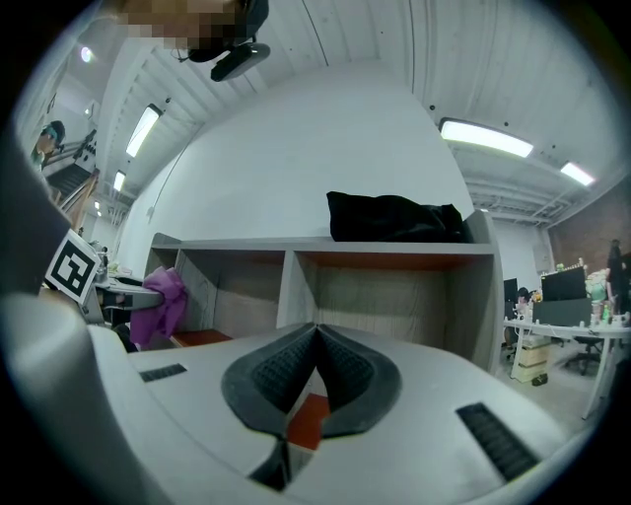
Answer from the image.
Q1. Distance from camera to the black bag at pixel 394,217 minus distance to the point at 359,368: what is it?
1: 6 centimeters
2: 22 centimeters
3: 9 centimeters
4: 14 centimeters
A1. 4

Q2. The point at 329,129: more than 19 centimeters from the lens or not?
1: Yes
2: No
A2. 1

Q3. Quick sanity check: the point at 204,174 more than 30 centimeters out from the camera?
1: Yes
2: No
A3. 1

Q4. Which of the point at 270,122 and the point at 402,150 is the camera farther from?
1: the point at 270,122
2: the point at 402,150
A4. 1

Q5. Identify the one closer to the camera: the point at 357,339 or the point at 315,236.
1: the point at 315,236
2: the point at 357,339
A5. 2

Q6. How far is the point at 204,174 located from the black bag at pixel 394,217?
1: 36 centimeters
2: 94 centimeters
3: 58 centimeters
4: 22 centimeters
A6. 2

